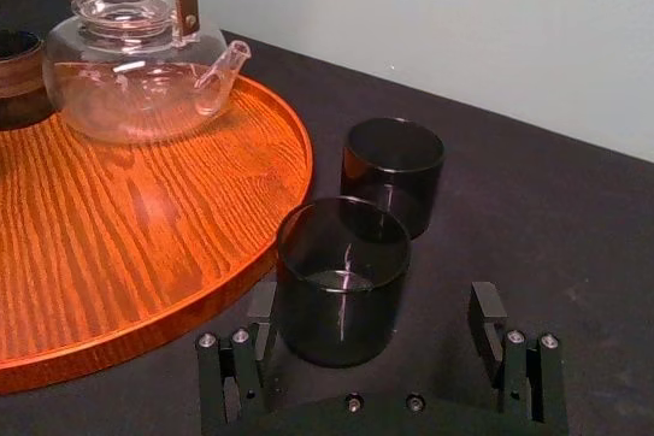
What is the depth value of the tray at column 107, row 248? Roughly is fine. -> 28 cm
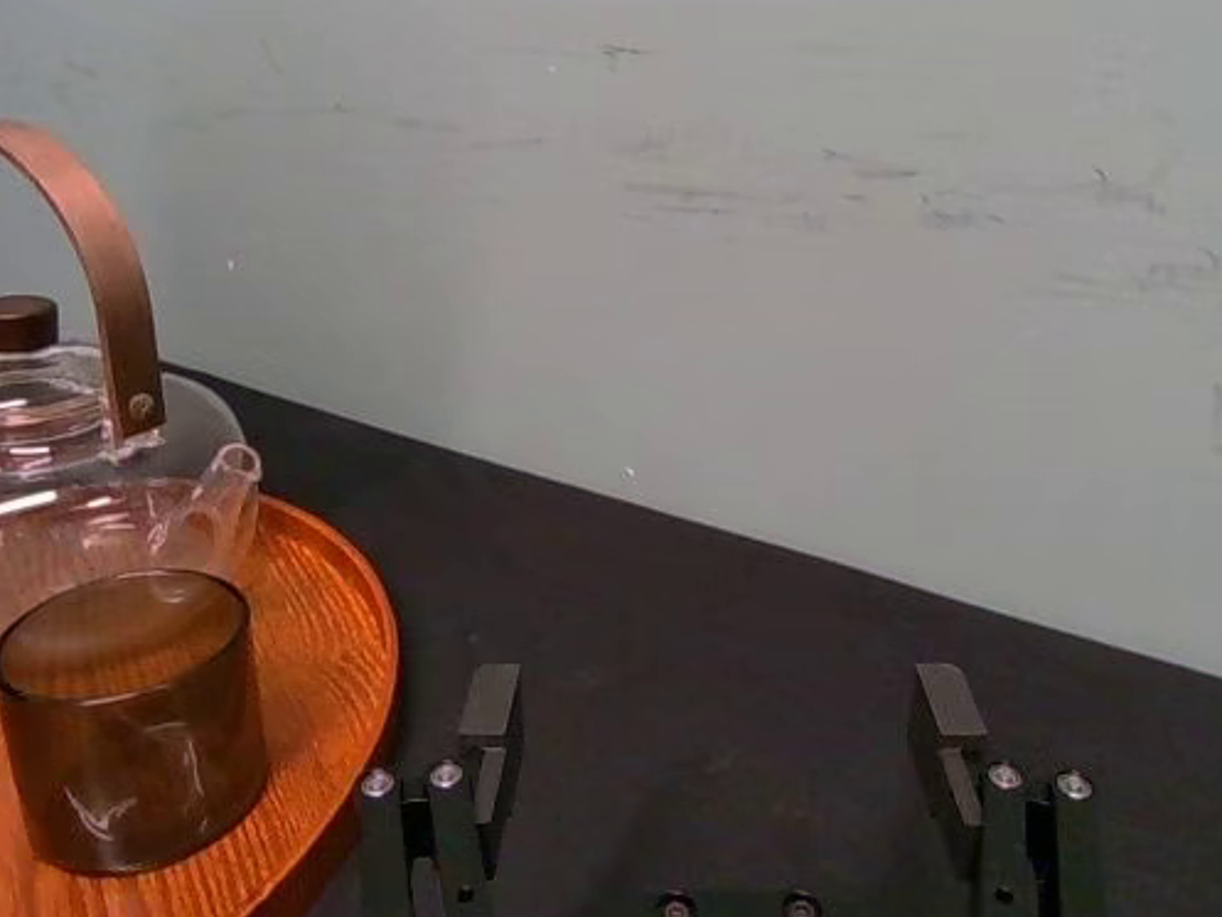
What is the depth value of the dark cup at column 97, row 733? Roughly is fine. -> 25 cm
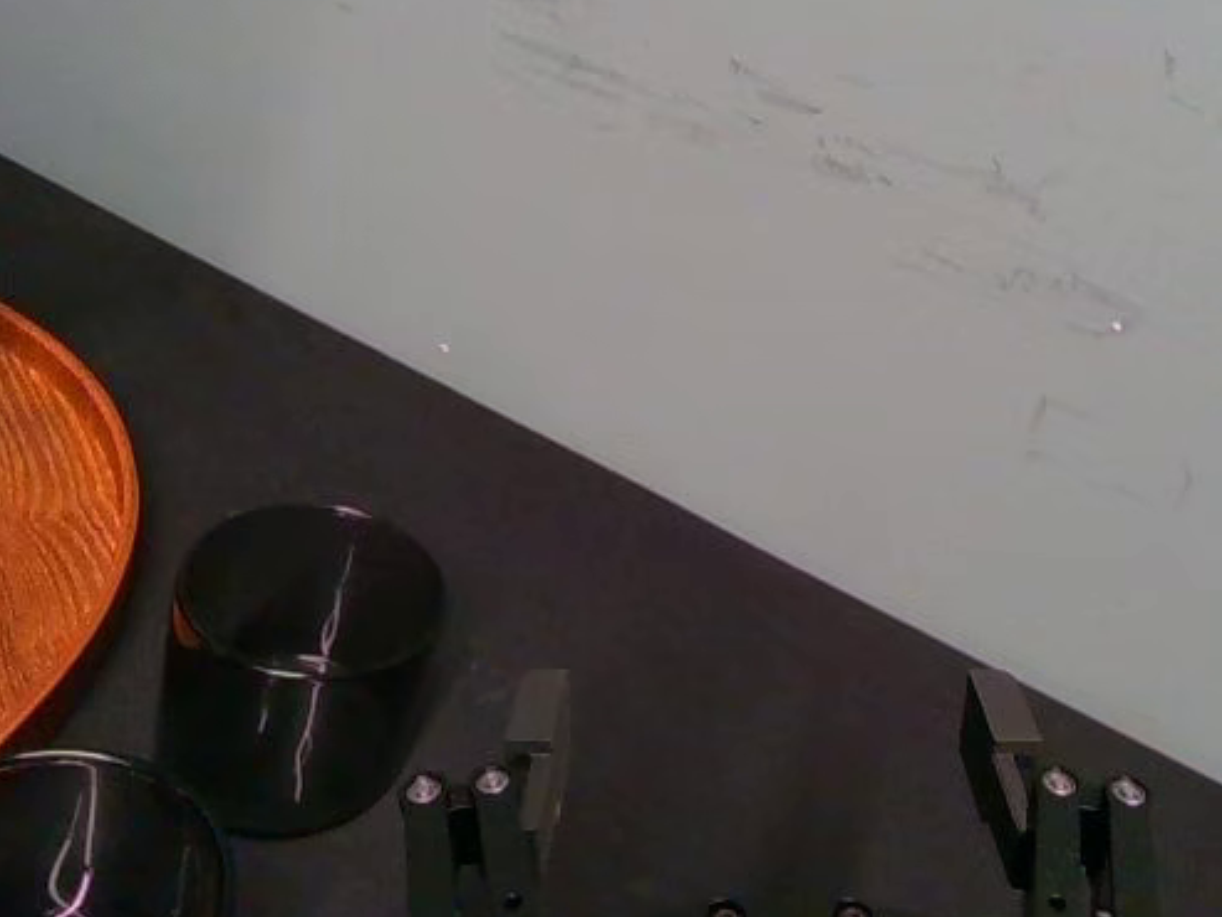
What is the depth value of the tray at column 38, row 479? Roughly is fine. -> 31 cm
